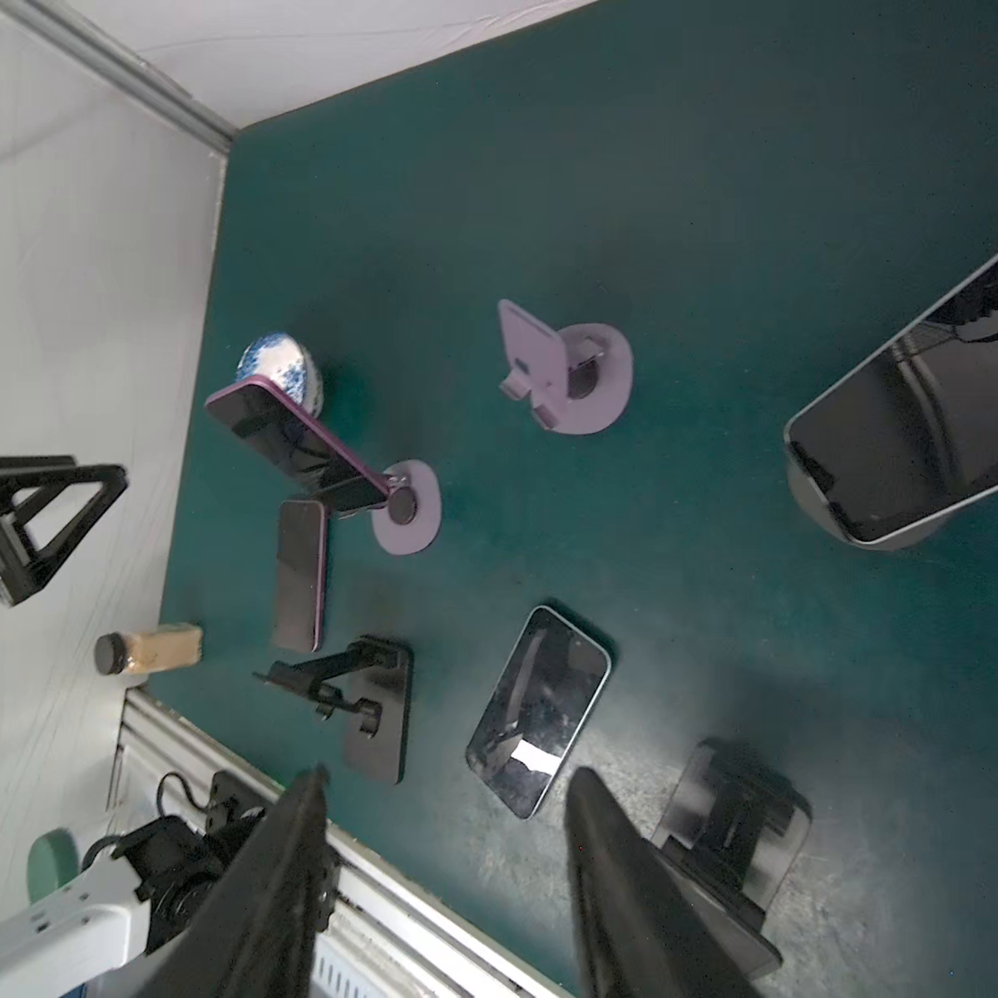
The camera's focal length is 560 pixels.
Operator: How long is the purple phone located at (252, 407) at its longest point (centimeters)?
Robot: The length of the purple phone located at (252, 407) is about 15.0cm.
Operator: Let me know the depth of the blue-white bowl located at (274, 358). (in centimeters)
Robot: Measured from the camera, the blue-white bowl located at (274, 358) is 60.2cm away.
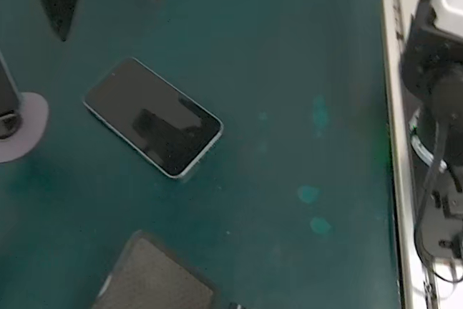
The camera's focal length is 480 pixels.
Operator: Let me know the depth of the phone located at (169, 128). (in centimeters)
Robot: Measured from the camera, the phone located at (169, 128) is 46.6cm away.
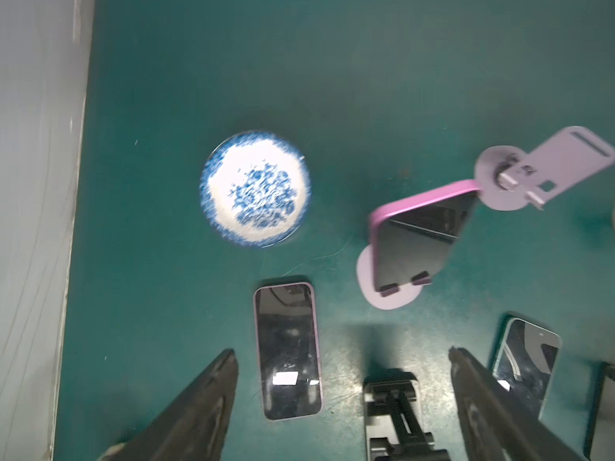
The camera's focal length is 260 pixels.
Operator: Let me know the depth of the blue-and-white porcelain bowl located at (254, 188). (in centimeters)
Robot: Measured from the camera, the blue-and-white porcelain bowl located at (254, 188) is 32.6cm away.
